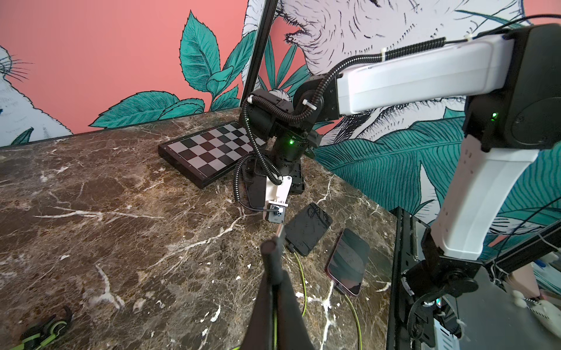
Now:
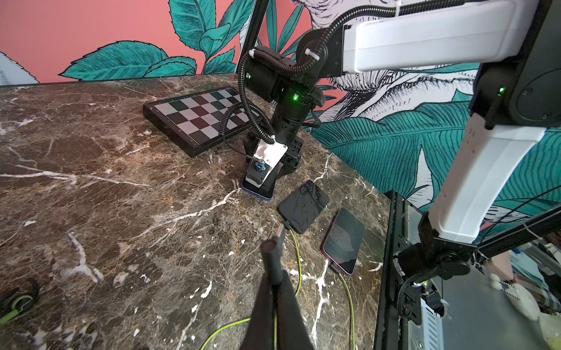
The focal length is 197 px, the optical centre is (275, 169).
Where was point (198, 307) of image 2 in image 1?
[208, 330]
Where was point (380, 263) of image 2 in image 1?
[388, 283]
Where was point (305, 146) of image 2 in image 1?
[307, 170]
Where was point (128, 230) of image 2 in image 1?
[145, 260]
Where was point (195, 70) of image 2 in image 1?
[203, 108]
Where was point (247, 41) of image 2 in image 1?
[248, 80]
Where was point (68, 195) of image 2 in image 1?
[95, 230]
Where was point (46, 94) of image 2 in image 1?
[79, 143]
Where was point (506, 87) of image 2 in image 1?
moved
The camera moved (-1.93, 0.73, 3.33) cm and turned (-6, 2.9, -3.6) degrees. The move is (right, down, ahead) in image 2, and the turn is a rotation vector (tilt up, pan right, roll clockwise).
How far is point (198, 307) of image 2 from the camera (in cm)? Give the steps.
Same point in image 1: (208, 330)
Lens distortion: small, but non-square pixels can throw off triangulation
Estimated depth ≈ 24.8 cm
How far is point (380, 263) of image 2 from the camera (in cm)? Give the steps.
Same point in image 1: (388, 283)
Lens distortion: small, but non-square pixels can throw off triangulation
Estimated depth ≈ 43.7 cm
